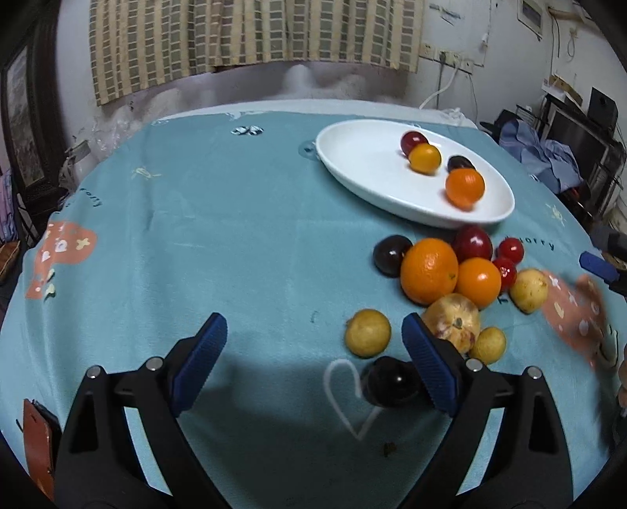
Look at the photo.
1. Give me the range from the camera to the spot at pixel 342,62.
around 75.3 centimeters
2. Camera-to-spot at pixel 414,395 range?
around 10.1 centimeters
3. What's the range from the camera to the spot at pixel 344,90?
around 90.3 centimeters
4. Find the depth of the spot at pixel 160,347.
around 12.3 centimeters
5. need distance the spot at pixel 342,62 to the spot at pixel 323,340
around 102.0 centimeters
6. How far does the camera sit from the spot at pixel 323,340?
around 13.9 centimeters
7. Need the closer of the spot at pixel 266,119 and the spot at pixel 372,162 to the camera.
the spot at pixel 372,162
